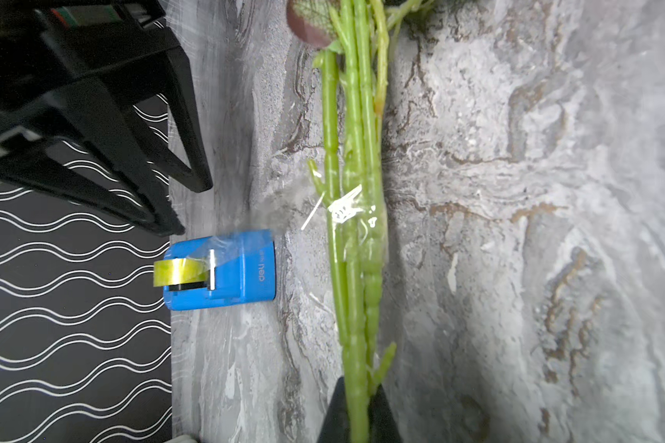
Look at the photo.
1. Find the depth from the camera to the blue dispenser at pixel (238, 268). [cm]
The camera is 17.6 centimeters from the blue dispenser at pixel (238, 268).
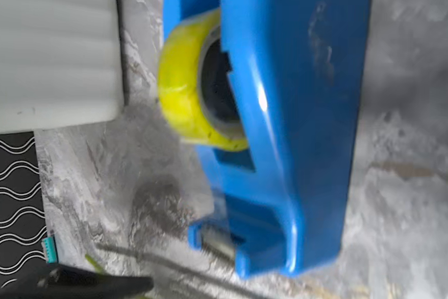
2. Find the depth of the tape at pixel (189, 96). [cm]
The camera is 10.4 centimeters from the tape at pixel (189, 96).
